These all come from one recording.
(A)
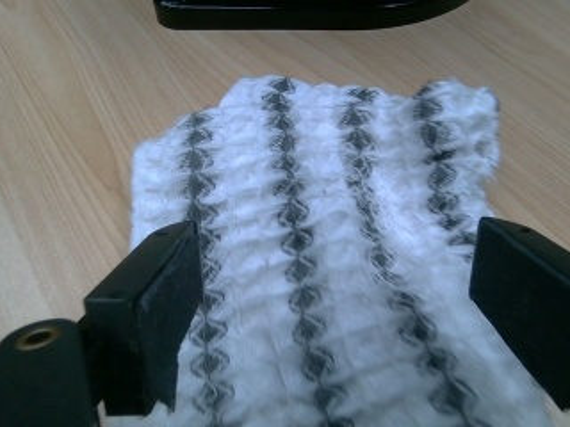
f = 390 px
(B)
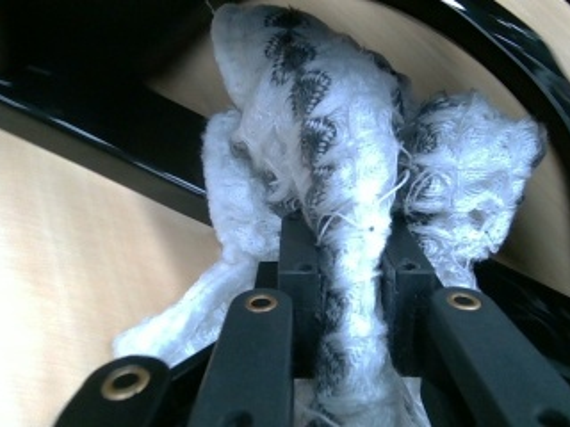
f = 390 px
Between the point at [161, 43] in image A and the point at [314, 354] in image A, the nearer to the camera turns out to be the point at [314, 354] in image A.
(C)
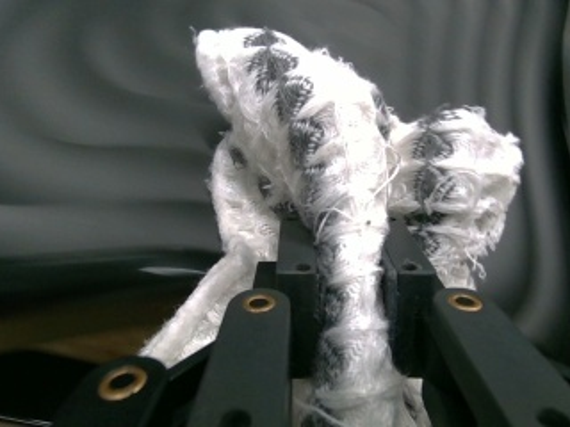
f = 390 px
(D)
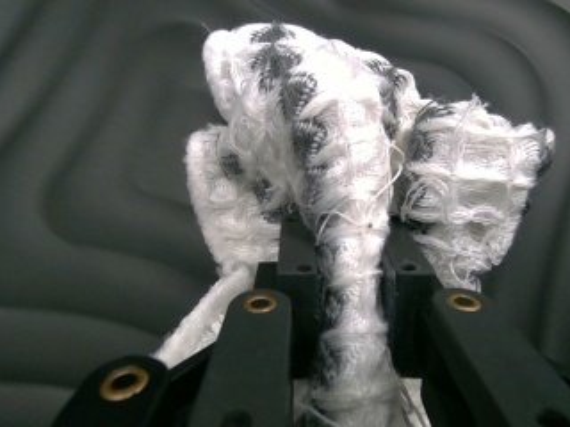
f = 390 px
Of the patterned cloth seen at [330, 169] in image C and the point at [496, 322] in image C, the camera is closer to the point at [496, 322] in image C.
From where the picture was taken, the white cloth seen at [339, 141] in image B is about 81 mm away.
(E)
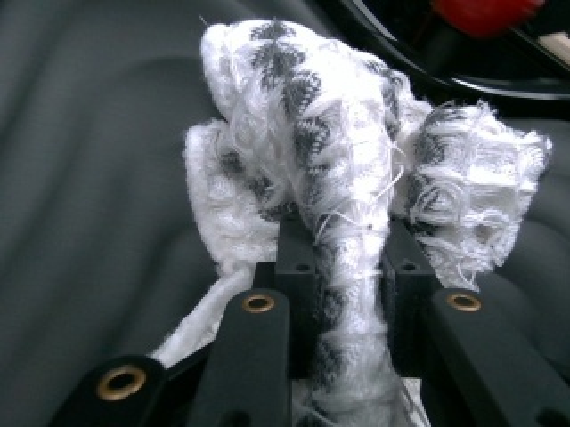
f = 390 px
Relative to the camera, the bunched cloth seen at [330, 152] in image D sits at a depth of 82 mm.
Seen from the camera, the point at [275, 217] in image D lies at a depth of 108 mm.
